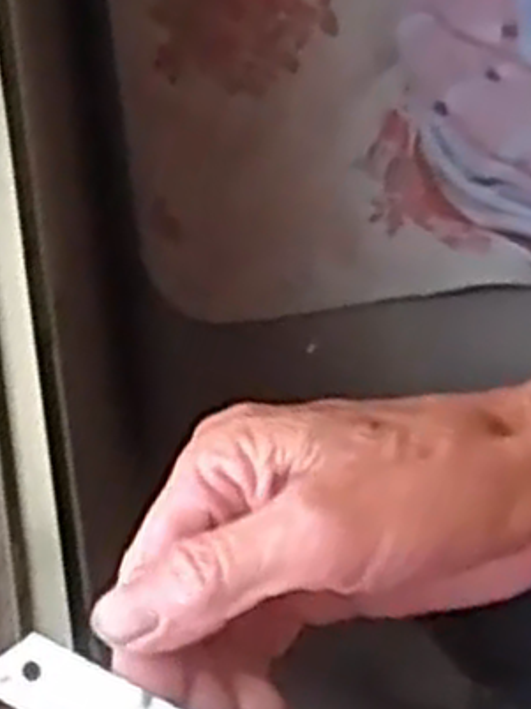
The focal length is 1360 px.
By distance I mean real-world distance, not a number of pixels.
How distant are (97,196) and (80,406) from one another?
0.553 feet

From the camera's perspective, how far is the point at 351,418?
0.344m

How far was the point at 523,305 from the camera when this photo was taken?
102.3 centimetres

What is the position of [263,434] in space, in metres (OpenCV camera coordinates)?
(-0.001, 0.020, 0.346)

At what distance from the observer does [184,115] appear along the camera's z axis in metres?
0.989

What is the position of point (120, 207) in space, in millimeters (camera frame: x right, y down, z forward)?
(-116, -119, 1083)

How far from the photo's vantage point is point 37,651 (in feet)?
1.098

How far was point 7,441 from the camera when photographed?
0.525 metres

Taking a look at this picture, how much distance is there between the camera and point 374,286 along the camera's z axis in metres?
1.014

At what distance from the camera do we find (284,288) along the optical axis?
1.012 metres

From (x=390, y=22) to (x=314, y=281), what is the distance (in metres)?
0.211

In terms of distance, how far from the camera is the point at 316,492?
326mm

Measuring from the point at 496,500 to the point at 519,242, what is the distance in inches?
26.97

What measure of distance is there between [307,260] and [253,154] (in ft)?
0.289

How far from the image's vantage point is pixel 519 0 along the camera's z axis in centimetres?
99.9

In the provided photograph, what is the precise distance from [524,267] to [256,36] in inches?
10.58

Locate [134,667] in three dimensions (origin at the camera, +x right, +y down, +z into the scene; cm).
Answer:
(-3.2, 7.6, 33.2)
